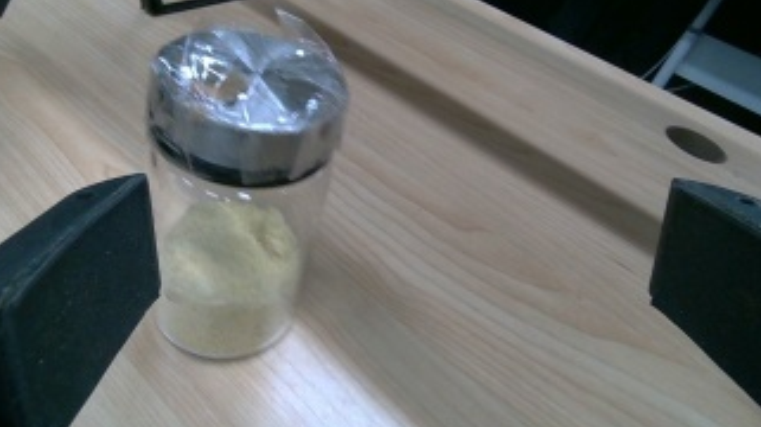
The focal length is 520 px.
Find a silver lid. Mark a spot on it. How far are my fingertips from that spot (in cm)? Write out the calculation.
Where the fingertips would meet: at (397, 186), depth ~ 11.2 cm
Silver lid: at (247, 88), depth ~ 13.3 cm
Forward = object depth - fingertip depth = 13.3 - 11.2 = 2.1 cm
Right of the fingertips ~ -3.7 cm
Down from the fingertips ~ -2.4 cm
Straight-line distance = sqrt(forward**2 + right**2 + down**2) = sqrt(2.1**2 + (-3.7)**2 + (-2.4)**2) = 4.9 cm
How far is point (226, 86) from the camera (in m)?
0.132
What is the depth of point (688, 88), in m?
1.750
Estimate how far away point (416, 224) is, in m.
0.271
